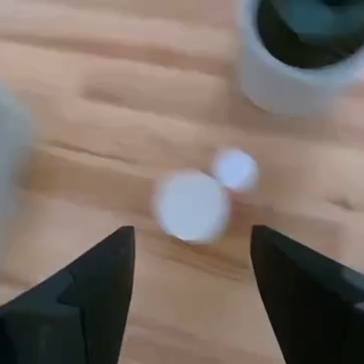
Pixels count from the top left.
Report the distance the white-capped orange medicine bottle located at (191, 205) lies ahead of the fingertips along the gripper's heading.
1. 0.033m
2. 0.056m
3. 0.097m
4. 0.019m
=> 3
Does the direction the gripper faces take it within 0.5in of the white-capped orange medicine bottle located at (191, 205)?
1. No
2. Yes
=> 1
